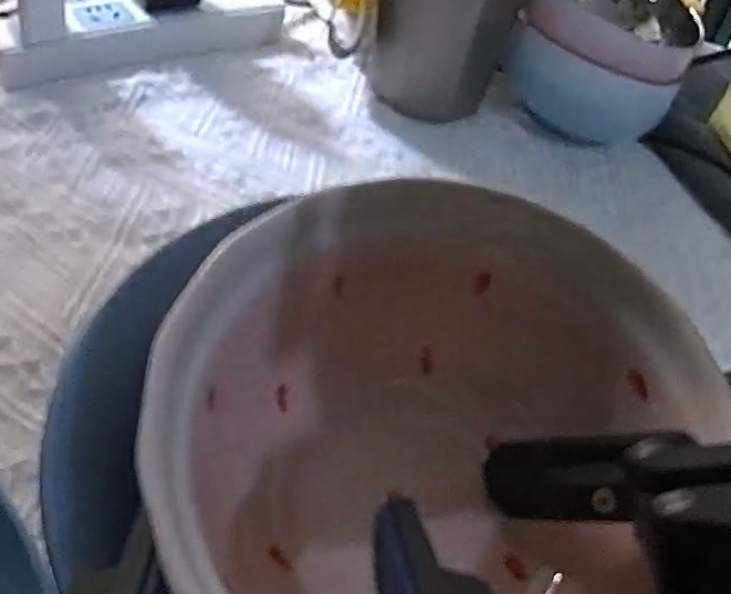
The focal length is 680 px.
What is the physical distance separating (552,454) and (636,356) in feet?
0.101

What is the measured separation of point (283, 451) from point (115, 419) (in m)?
0.039

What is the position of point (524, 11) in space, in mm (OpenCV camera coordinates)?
(96, -166, 366)

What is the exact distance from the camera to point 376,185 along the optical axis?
0.146 m

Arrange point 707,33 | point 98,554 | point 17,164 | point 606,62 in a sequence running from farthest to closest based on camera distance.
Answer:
point 707,33, point 606,62, point 17,164, point 98,554

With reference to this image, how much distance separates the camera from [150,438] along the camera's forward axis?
10.0cm

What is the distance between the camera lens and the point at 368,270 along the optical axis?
0.503ft

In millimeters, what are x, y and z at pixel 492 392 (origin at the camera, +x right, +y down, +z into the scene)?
(32, 24, 169)

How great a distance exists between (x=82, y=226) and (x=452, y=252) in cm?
18.4

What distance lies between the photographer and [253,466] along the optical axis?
0.142m

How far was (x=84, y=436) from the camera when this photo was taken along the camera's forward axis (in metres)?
0.124

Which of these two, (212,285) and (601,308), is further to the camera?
(601,308)

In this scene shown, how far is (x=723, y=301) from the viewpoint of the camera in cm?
34.3

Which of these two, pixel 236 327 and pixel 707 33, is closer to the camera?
pixel 236 327

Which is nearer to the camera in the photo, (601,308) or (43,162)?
(601,308)

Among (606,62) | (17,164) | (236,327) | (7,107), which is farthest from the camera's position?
(606,62)

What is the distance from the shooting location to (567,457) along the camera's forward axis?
13.8cm

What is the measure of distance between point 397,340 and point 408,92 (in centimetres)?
25.0

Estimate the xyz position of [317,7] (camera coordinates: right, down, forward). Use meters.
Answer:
(-0.029, -0.211, 0.461)

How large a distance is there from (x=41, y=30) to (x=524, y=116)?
297mm

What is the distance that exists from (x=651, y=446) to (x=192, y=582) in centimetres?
8.5

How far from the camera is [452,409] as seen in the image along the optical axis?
0.170m

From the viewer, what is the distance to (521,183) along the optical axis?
369 mm
